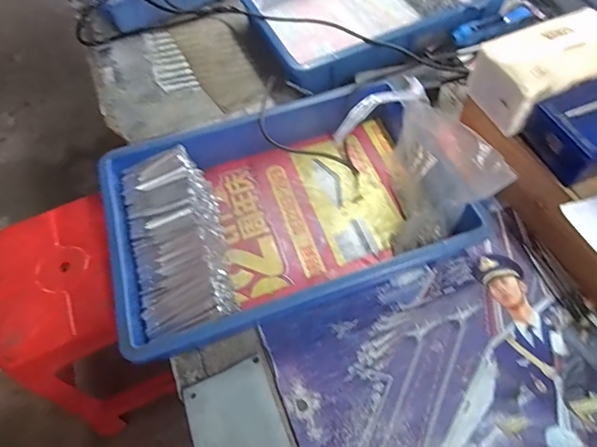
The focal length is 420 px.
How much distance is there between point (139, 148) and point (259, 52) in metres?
0.315

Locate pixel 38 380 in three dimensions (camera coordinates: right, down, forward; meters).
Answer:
(-0.440, 0.265, 0.733)

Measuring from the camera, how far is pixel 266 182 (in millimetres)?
621

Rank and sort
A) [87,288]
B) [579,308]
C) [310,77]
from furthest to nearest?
[87,288] → [310,77] → [579,308]

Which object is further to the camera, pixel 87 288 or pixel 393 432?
pixel 87 288

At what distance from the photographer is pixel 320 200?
604 millimetres

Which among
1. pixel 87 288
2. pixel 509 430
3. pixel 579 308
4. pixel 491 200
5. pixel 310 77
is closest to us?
pixel 509 430

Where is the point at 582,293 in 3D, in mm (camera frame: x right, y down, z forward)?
(351, 86, 524)

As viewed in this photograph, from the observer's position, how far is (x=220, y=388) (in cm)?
47.9

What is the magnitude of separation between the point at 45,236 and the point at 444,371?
0.704 meters

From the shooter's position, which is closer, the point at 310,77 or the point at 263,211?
the point at 263,211

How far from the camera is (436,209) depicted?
0.515m

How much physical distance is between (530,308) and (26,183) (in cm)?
142.6

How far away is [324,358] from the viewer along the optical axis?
0.502m

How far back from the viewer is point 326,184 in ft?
2.005

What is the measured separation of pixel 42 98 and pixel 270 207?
138.4 cm

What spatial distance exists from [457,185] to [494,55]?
6.22 inches

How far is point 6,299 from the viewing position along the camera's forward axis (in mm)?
728

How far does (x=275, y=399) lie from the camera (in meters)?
0.478

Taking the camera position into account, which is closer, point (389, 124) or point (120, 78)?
point (389, 124)

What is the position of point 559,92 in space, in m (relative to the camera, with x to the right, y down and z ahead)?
(0.297, -0.149, 0.474)

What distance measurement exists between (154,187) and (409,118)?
332 millimetres

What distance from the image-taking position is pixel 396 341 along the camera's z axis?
1.661 feet
